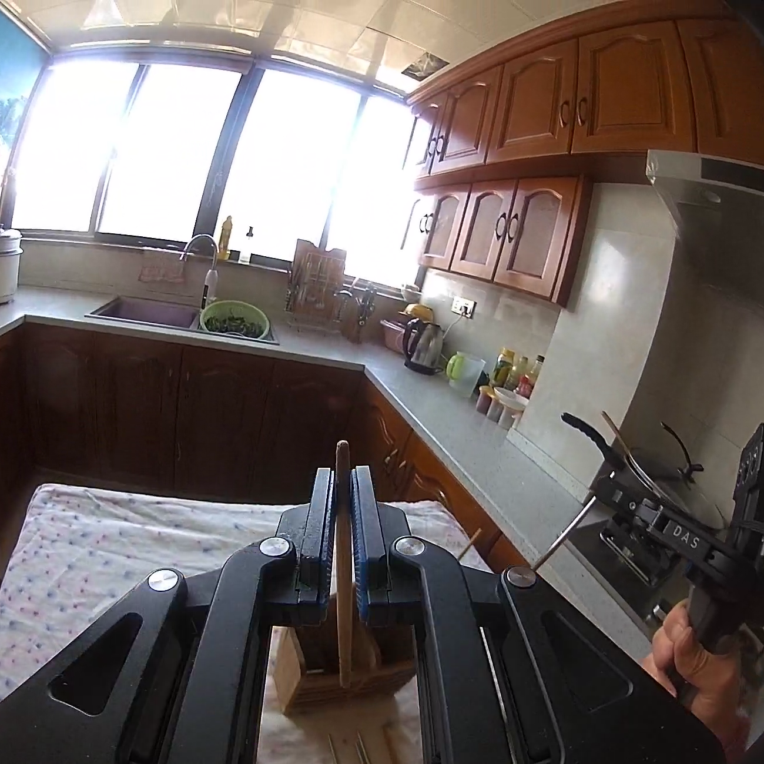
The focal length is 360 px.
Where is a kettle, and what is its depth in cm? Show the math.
Position in the image: (422, 338)
Edge pixels: (402, 342), (441, 350)
Span in pixels = sqrt((441 - 402)**2 + (350 - 342)**2) = 40 px
Actual span ~ 18.1 cm
Depth = focal length * actual span / span in pixels = 360 * 18.1 / 40 = 162.9 cm
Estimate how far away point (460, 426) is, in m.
1.094
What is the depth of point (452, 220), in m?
1.461
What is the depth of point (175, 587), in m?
0.061
